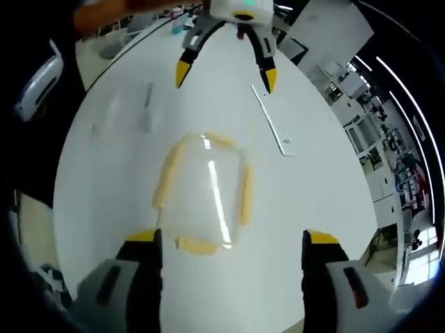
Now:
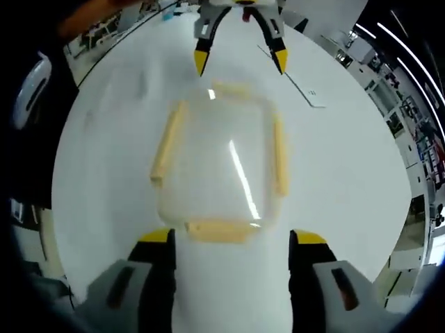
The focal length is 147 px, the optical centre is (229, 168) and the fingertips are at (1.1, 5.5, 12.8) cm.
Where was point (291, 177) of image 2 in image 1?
[253, 213]
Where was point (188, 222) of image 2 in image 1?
[178, 237]
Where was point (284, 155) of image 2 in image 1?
[250, 196]
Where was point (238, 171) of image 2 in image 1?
[216, 204]
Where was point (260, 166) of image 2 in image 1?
[232, 202]
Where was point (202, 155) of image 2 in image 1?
[193, 190]
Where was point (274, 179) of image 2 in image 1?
[239, 213]
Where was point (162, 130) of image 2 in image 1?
[163, 166]
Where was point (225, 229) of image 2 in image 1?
[204, 245]
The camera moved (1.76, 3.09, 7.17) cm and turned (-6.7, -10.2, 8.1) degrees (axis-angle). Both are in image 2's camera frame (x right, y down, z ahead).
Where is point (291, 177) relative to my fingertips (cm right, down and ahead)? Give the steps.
Same point in image 1: (253, 213)
Lens distortion: too large to triangulate
Depth ≈ 18.2 cm
Right of the camera ≈ 8.2 cm
Down from the camera ≈ 1.3 cm
Offset = (right, down, depth) - fingertips = (8.2, 1.3, 18.2) - (1.1, 5.5, 12.8) = (7.1, -4.2, 5.4) cm
Between the fingers? no
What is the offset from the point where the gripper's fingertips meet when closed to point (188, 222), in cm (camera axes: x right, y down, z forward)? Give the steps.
Same point in image 1: (178, 237)
Lens distortion: too large to triangulate
Depth ≈ 14.6 cm
Right of the camera ≈ -4.5 cm
Down from the camera ≈ 5.8 cm
Offset = (right, down, depth) - fingertips = (-4.5, 5.8, 14.6) - (1.1, 5.5, 12.8) = (-5.6, 0.3, 1.8) cm
Between the fingers? no
